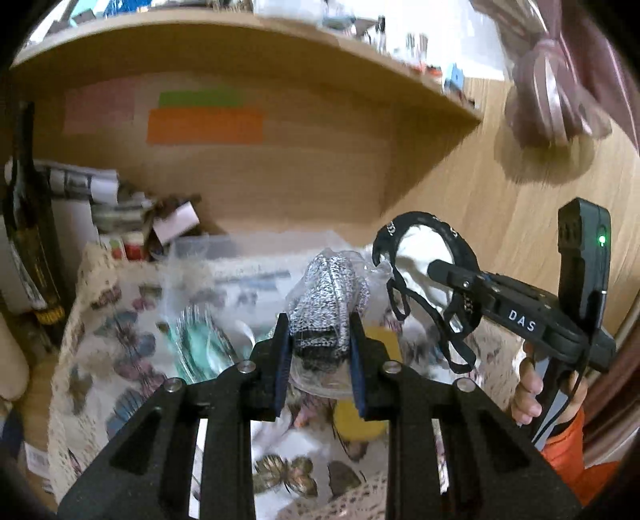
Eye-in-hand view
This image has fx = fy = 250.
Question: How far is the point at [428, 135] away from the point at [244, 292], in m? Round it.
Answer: 0.47 m.

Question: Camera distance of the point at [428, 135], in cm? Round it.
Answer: 44 cm.

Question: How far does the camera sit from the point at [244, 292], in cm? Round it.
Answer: 35 cm.

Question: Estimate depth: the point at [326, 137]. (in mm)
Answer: 449 mm.

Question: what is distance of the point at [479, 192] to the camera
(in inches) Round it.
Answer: 14 in.

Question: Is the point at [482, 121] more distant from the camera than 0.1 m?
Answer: Yes.

